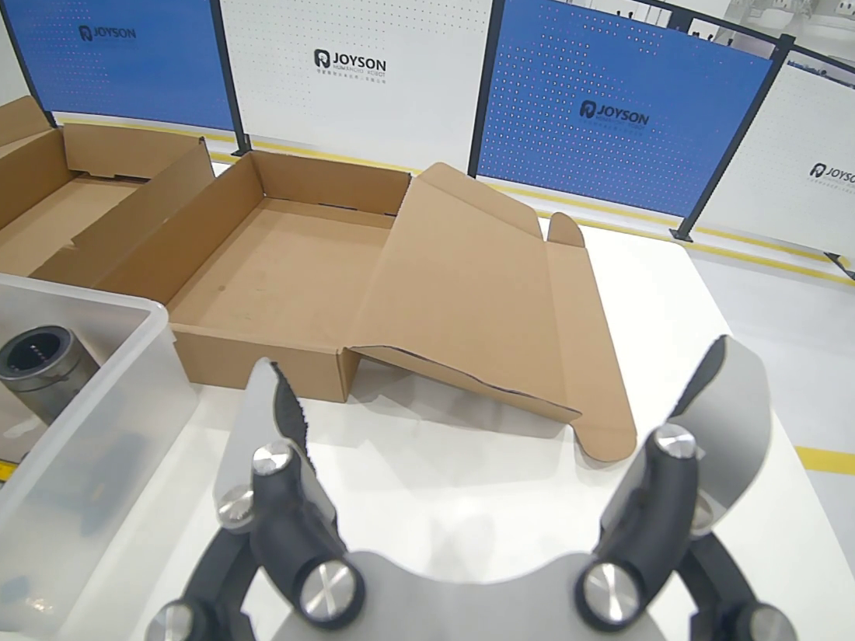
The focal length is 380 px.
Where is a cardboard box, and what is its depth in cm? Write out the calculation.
Position in the image: (293, 262)
Opposite edges: (146, 239), (607, 328)
Span in the image = √((607 - 146)² + (328 - 239)²) = 470 px
Real span ≈ 47.7 cm
Depth = focal length · real span / span in the image = 380 · 47.7 / 470 = 38.6 cm
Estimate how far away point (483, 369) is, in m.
0.317
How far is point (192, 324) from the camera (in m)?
0.345
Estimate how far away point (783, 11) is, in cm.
219.2
